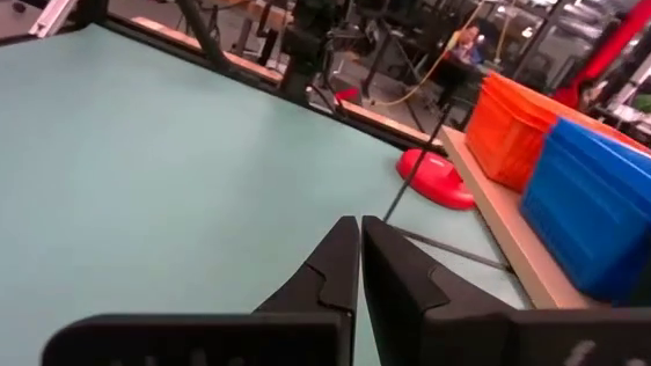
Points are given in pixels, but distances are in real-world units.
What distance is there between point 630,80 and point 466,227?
15.057ft

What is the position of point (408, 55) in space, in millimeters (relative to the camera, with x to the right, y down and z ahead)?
(801, -1235, 3629)

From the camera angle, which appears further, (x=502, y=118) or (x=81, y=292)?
(x=502, y=118)

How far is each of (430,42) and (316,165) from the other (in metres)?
3.419

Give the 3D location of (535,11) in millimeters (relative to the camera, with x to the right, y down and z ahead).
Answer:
(2286, -1868, 4019)

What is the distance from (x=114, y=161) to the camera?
37.8cm

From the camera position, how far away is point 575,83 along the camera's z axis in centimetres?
40.0

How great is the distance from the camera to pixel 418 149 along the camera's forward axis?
68.0 cm

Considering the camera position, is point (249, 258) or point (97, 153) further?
point (97, 153)

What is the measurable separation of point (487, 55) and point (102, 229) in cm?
436.0

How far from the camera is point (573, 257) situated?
21.9 centimetres

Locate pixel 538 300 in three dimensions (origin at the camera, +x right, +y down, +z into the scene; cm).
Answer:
(11.6, 6.4, 20.6)

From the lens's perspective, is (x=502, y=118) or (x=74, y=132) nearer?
(x=502, y=118)

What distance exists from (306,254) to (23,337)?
221mm

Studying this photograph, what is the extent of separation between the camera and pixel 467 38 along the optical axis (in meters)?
3.605

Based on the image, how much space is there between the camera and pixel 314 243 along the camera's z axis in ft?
1.298

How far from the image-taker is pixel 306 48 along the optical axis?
629 mm

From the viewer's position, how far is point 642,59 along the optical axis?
163.87 inches

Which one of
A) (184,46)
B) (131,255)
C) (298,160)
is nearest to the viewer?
(131,255)

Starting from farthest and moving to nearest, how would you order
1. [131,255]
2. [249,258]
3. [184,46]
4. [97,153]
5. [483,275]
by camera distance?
[184,46], [483,275], [97,153], [249,258], [131,255]

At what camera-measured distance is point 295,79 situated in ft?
2.197

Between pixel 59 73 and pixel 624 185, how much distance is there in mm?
579

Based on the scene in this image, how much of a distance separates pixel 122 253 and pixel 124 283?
3.0 centimetres
